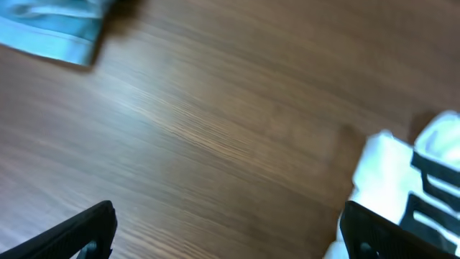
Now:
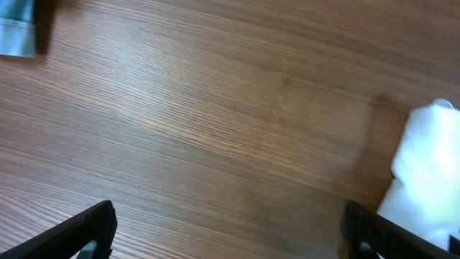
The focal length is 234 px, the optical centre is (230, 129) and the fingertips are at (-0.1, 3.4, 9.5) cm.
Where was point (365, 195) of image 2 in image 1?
[332, 200]
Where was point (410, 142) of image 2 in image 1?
[366, 161]
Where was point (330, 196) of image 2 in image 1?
[306, 199]
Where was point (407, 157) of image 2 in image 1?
[364, 172]
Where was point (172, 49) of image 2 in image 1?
[194, 73]
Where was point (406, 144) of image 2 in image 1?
[363, 162]
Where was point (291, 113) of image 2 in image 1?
[280, 132]
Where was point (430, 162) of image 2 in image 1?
[379, 175]
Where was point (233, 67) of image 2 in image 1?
[239, 93]
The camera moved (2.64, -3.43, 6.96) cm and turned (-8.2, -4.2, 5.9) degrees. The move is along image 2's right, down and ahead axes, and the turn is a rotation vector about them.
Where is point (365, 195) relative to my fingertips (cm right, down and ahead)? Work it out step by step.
In image 1: (332, 200)
Lens distortion: small
With the camera's turn undone = (332, 200) rotated by (8.2, 4.2, -5.9) degrees = (355, 155)
Disparity in y = 155 - 195 = -40 px
Pixels from centre = 155 - 129 = 26 px
Depth = (focal length × move down - pixels from centre × move ahead) / disparity = (234 × (-3.43) - 26 × 6.96) / (-40) = (-802.62 - 180.96) / (-40) = -983.58 / (-40) = 24.6 cm
Right of the camera = (x - centre x) × depth / focal length = (365 - 230) × 24.6 / 234 = 14.2 cm
Down from the camera = (y - centre y) × depth / focal length = (195 - 129) × 24.6 / 234 = 6.9 cm
From the fingertips = (right, down, depth) - fingertips = (14.2, 6.9, 24.6) - (-0.1, 3.4, 9.5) = (14.3, 3.5, 15.1) cm
Would closing now pinch that exact spot? no
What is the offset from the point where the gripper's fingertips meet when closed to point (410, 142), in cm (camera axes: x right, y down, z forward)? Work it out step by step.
In image 1: (366, 161)
Lens distortion: small
With the camera's turn undone = (366, 161) rotated by (8.2, 4.2, -5.9) degrees = (390, 112)
Disparity in y = 112 - 142 = -30 px
Pixels from centre = 112 - 129 = -17 px
Depth = (focal length × move down - pixels from centre × move ahead) / disparity = (234 × (-3.43) - (-17) × 6.96) / (-30) = (-802.62 - (-118.32)) / (-30) = -684.3 / (-30) = 22.8 cm
Right of the camera ≈ 17.7 cm
Down from the camera ≈ 1.3 cm
From the fingertips = (right, down, depth) - fingertips = (17.7, 1.3, 22.8) - (-0.1, 3.4, 9.5) = (17.8, -2.1, 13.3) cm
Would closing now pinch that exact spot? no
